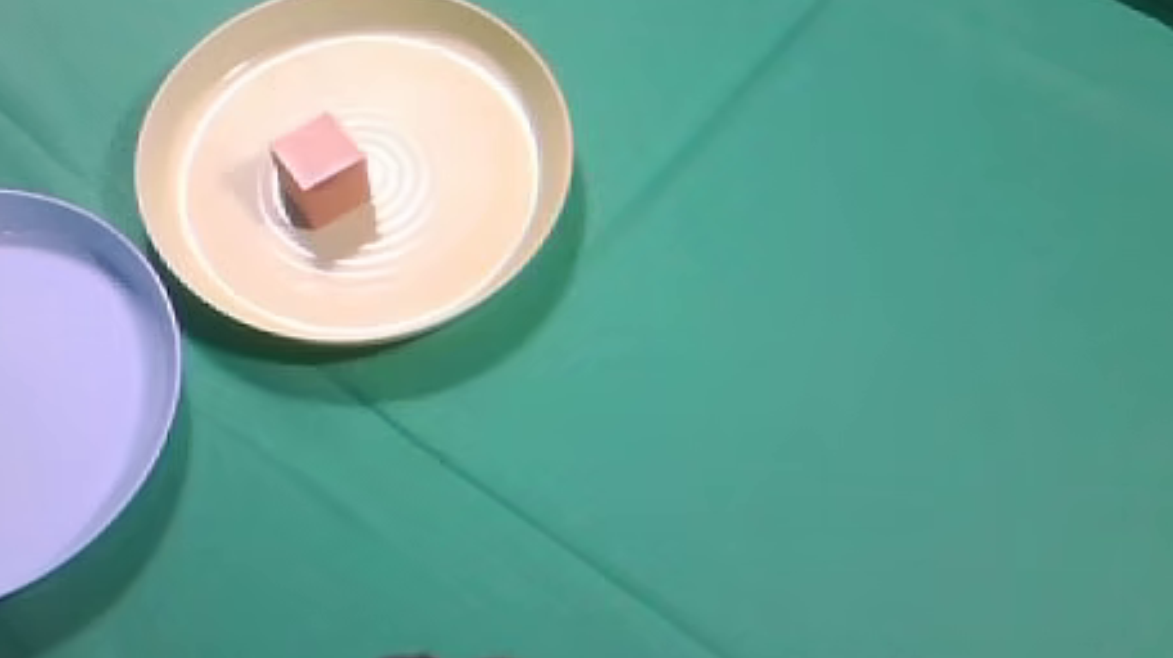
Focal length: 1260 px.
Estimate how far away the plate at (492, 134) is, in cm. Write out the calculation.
Actual size ≈ 18.8 cm
Edges: (137, 164), (572, 164)
Size in pixels = 572 - 137 = 435 px
Distance = focal length * actual size / size in pixels = 1260 * 18.8 / 435 = 54.5 cm
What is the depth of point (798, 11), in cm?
58.7
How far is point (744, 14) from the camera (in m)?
0.59
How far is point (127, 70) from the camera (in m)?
0.59
